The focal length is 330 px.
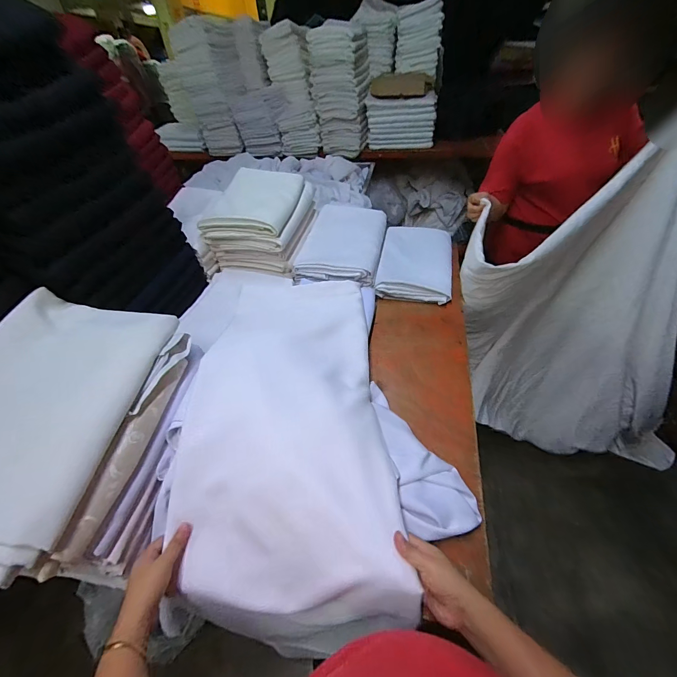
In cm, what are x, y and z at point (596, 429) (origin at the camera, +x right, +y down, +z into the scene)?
(101.0, 35.6, 128.6)

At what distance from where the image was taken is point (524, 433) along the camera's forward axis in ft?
4.602

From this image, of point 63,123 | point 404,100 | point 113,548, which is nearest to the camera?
point 113,548

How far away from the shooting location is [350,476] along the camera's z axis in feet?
1.777

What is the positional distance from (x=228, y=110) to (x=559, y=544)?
2.926 metres

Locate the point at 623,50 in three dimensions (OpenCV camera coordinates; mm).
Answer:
(850, -860, 979)

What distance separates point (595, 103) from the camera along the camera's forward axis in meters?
1.048

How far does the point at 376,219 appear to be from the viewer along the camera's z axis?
1.233 meters

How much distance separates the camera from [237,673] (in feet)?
3.364

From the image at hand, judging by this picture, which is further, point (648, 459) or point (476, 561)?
point (648, 459)

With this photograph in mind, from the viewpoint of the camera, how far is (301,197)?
1.129 meters

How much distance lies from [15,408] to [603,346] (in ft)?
5.402

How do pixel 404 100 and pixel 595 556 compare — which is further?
pixel 404 100

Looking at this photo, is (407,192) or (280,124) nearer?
(280,124)

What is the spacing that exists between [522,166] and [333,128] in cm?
143.8

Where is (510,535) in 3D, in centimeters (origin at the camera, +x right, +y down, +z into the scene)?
(66.4, 76.0, 126.8)

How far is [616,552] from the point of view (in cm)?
120.4

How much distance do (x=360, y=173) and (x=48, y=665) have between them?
2.482 metres

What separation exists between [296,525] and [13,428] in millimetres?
560

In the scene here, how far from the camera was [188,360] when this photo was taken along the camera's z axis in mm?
674

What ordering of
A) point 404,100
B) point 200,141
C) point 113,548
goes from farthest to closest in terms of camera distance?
point 200,141, point 404,100, point 113,548

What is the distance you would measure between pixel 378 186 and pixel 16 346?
96.10 inches

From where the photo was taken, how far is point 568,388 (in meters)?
1.285
